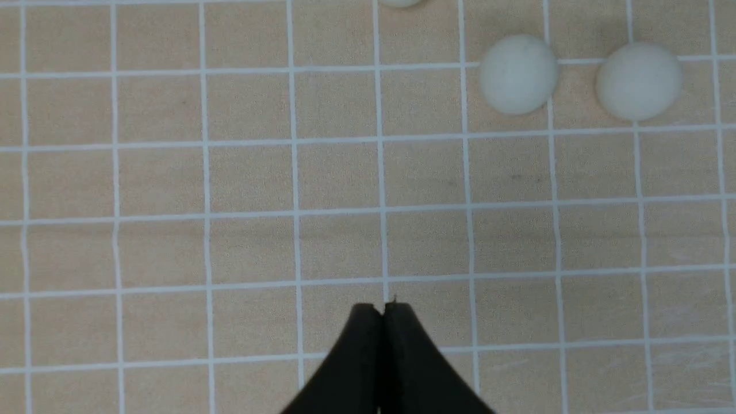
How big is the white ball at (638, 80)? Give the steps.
Physical size ≈ 3.8 cm
Edges: (612, 54), (666, 108)
Apparent size = √((666 - 612)² + (108 - 54)²) = 76 px
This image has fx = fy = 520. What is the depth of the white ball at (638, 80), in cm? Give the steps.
Depth = focal length · physical size / apparent size = 520 · 3.8 / 76 = 26.0 cm
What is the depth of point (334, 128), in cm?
28.5
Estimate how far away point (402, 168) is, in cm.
28.6
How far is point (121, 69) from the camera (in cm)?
28.2
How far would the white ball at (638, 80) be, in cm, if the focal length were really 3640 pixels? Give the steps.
Depth = focal length · physical size / apparent size = 3640 · 3.8 / 76 = 182.0 cm
